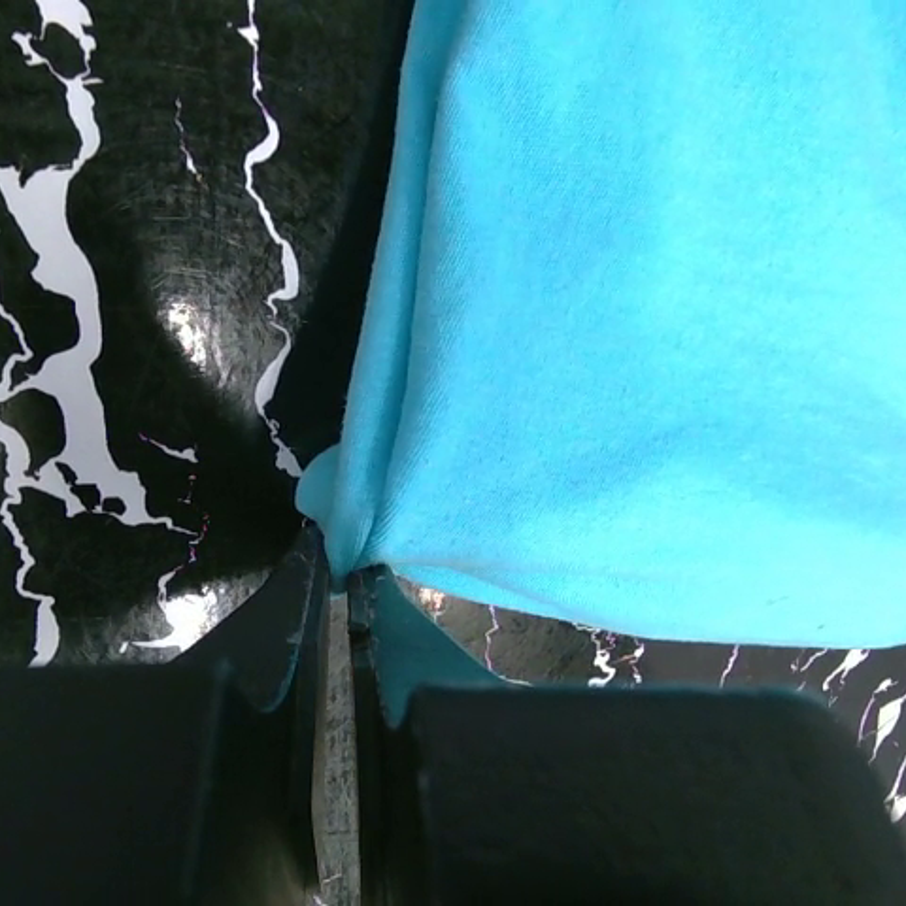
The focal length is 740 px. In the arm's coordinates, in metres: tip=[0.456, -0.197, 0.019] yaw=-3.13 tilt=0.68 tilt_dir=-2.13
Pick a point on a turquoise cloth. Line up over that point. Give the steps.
Turquoise cloth: at (652, 395)
Going straight down, the gripper lands at: (328, 542)
Error right in the image: about 0.057 m
Error up in the image: about 0.032 m
Image right, in the arm's axes = (cos(yaw), sin(yaw)) = (cos(-3.13), sin(-3.13)) = (-1.000, -0.012)
Image up, in the arm's axes = (-sin(yaw), cos(yaw)) = (0.012, -1.000)
Move = error right * image right + error up * image up = 0.057 * (-1.000, -0.012) + 0.032 * (0.012, -1.000) = (-0.057, -0.033) m
New position = tip + move = (0.456, -0.197) + (-0.057, -0.033) = (0.399, -0.230) m
Distance to move = sqrt((-0.057)^2 + (-0.033)^2) = 0.066 m
Lined up before the move (within 0.02 m)? 0.066 >= 0.02, so no
